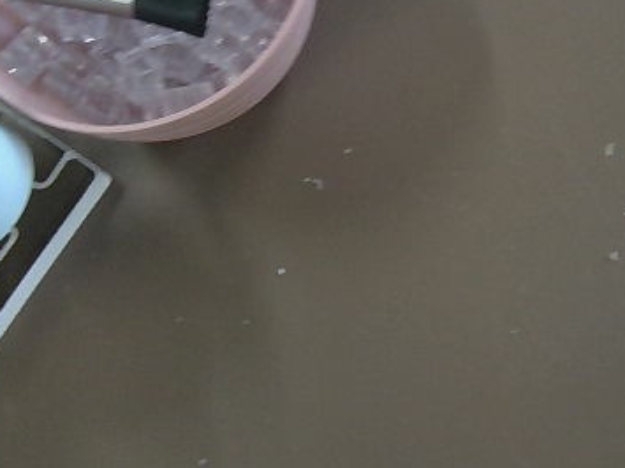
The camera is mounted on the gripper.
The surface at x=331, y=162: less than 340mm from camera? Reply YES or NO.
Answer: NO
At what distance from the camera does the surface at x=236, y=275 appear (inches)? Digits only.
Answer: 18.5
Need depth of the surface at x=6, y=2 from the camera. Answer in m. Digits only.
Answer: 0.452
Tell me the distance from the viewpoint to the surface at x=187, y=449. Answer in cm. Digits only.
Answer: 45.6
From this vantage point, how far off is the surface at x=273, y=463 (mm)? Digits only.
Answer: 444
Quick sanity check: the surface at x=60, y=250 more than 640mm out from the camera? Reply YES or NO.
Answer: NO
